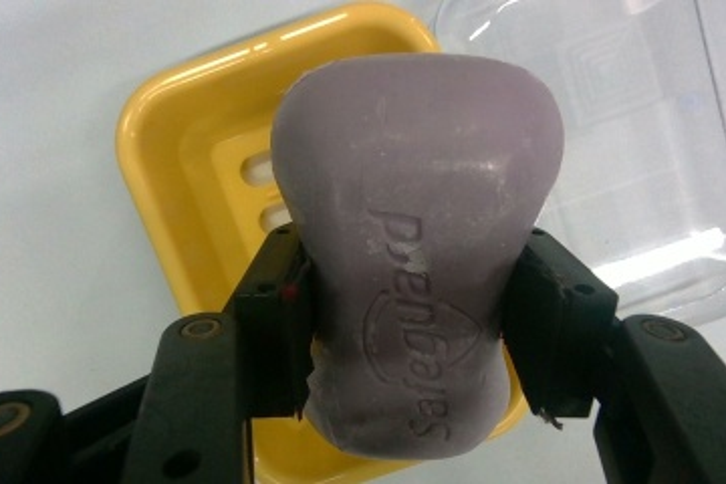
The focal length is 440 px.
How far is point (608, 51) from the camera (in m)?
0.149
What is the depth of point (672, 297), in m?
0.162
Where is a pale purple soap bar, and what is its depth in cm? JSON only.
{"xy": [420, 136], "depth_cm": 6.4}
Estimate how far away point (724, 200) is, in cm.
15.7
